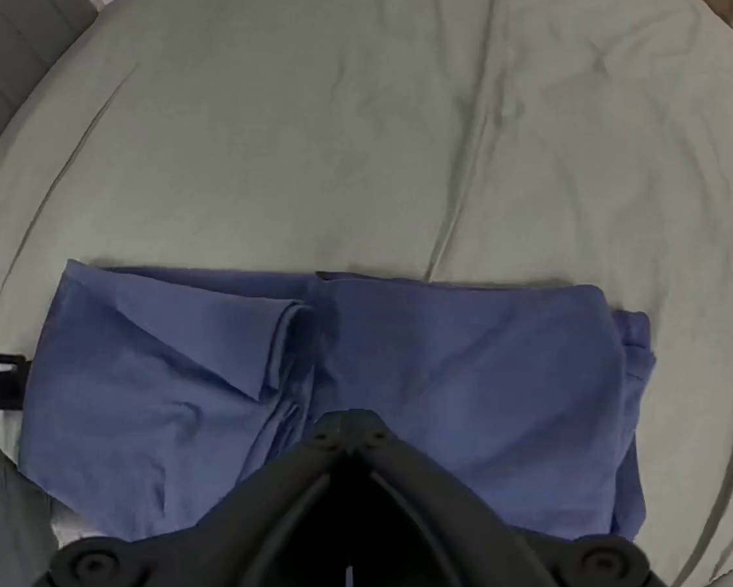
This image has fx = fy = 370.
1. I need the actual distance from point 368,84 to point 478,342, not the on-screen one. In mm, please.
~235 millimetres
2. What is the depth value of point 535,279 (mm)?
200 millimetres or so.
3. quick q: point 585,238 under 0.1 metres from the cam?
No.
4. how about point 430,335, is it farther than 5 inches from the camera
Yes.
